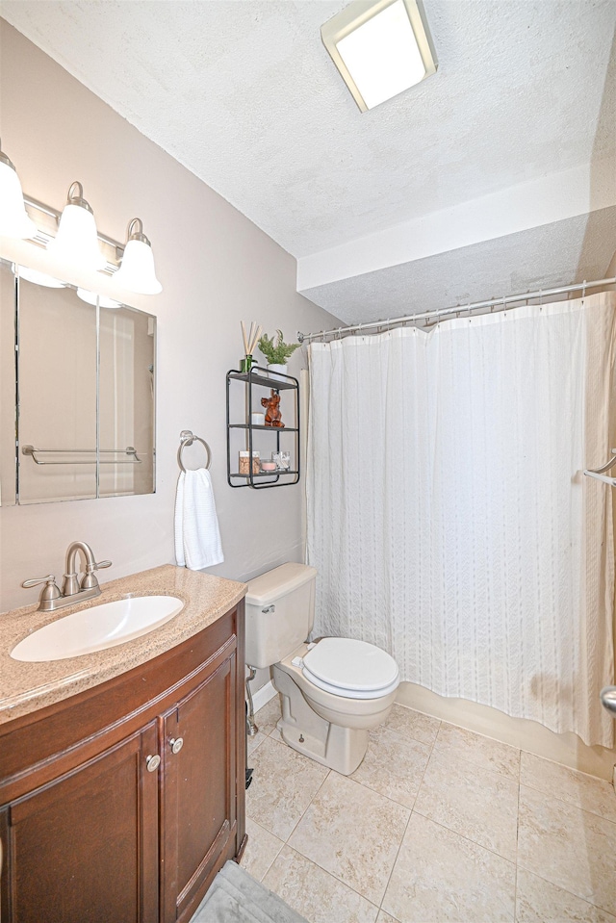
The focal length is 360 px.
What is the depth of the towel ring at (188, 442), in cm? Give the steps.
Edge pixels: (184, 430), (184, 472)
Physical size ≈ 17.0 cm
Size in pixels = 472 - 430 = 42 px
Distance from the camera = focal length × physical size / size in pixels = 360 × 17.0 / 42 = 145.7 cm
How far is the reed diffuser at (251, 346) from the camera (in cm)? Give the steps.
Edge pixels: (244, 322), (245, 372)
Physical size ≈ 23.5 cm
Size in pixels = √((245 - 244)² + (372 - 322)²) = 50 px
Distance from the camera = focal length × physical size / size in pixels = 360 × 23.5 / 50 = 169.2 cm
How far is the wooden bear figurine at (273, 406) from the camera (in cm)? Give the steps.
Edge pixels: (272, 389), (277, 428)
Physical size ≈ 20.0 cm
Size in pixels = √((277 - 272)² + (428 - 389)²) = 39 px
Distance from the camera = focal length × physical size / size in pixels = 360 × 20.0 / 39 = 184.6 cm
